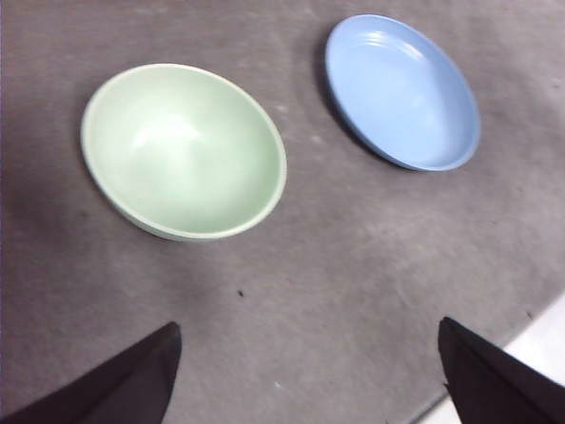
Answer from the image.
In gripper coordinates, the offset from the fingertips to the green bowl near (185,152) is 4.1 inches left, 0.2 inches up and 9.8 inches forward.
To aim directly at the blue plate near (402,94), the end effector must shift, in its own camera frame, up.
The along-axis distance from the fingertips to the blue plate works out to 17.0 inches.
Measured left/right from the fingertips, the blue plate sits 4.2 inches right.
